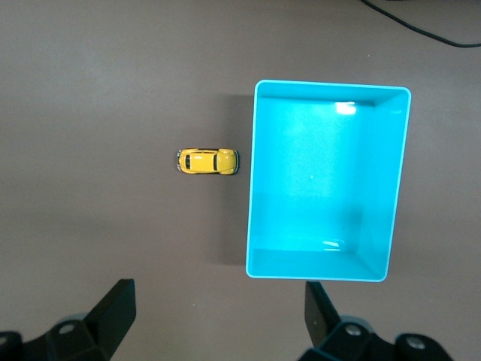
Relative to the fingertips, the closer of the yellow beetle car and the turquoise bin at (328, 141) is the yellow beetle car.
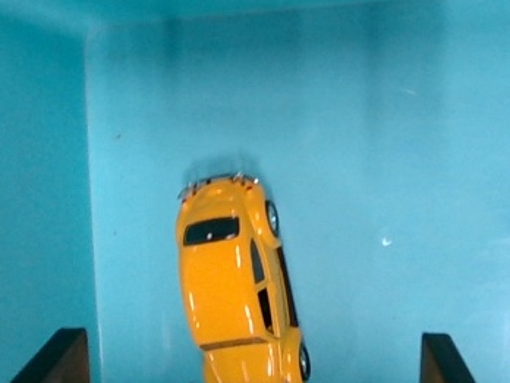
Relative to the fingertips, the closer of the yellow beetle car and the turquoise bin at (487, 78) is the yellow beetle car.
